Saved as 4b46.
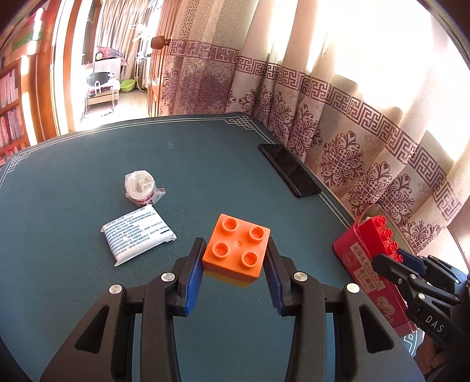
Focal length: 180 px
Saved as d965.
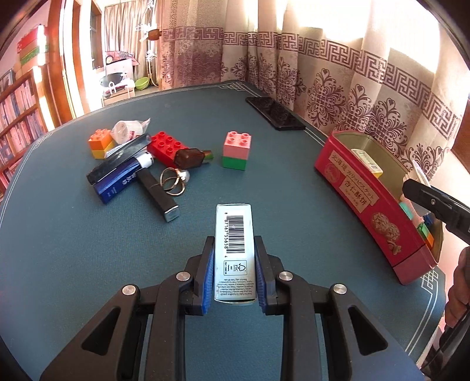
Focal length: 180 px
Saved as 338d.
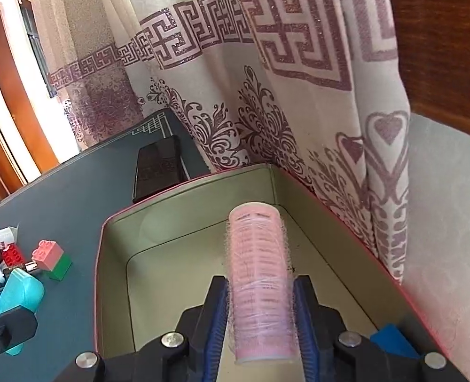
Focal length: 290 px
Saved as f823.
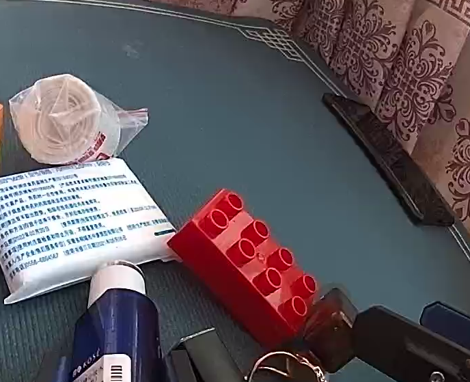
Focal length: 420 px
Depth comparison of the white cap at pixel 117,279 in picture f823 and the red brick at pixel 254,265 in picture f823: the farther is the red brick.
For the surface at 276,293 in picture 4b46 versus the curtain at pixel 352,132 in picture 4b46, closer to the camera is the surface at 276,293 in picture 4b46.
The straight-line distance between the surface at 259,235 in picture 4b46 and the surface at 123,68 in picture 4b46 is 4.790 m.
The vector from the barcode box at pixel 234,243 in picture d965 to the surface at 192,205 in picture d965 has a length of 0.109 m.
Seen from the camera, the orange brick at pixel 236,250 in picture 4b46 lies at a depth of 0.093 m.
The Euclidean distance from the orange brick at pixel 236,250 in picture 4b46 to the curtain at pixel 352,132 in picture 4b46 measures 0.350 m.
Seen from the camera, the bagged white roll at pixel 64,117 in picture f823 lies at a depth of 0.157 m.
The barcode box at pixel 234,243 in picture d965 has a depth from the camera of 0.104 m.
